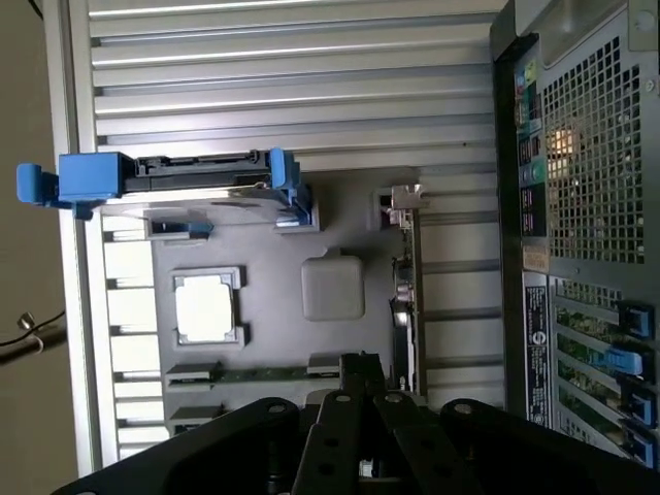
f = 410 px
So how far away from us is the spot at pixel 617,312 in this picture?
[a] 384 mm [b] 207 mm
b
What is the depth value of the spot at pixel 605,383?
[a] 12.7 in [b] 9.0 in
b
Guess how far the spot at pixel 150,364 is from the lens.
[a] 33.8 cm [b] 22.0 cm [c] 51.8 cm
a
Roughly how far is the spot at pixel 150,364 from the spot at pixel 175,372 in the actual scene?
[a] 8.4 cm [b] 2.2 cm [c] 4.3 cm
c
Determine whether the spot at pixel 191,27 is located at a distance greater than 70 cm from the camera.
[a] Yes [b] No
b
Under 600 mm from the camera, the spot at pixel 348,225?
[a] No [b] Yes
b
